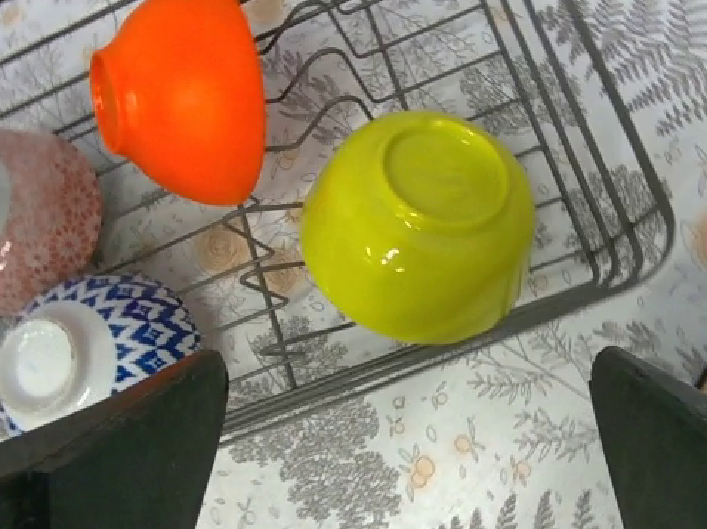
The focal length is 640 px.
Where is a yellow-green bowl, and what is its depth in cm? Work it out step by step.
Position in the image: (420, 209)
Opposite edges: (308, 196), (529, 256)
Apparent size = sqrt((529 - 308)**2 + (256 - 196)**2) = 229 px
Actual size ~ 10.1 cm
Depth = focal length * actual size / apparent size = 640 * 10.1 / 229 = 28.2 cm
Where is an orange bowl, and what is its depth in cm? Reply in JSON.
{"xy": [176, 68], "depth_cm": 28.2}
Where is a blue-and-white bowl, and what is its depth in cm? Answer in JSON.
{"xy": [102, 333], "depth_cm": 31.9}
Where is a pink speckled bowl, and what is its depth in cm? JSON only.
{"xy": [6, 179], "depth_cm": 34.6}
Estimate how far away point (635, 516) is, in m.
0.120
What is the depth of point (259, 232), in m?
0.388
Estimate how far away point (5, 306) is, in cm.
36.4
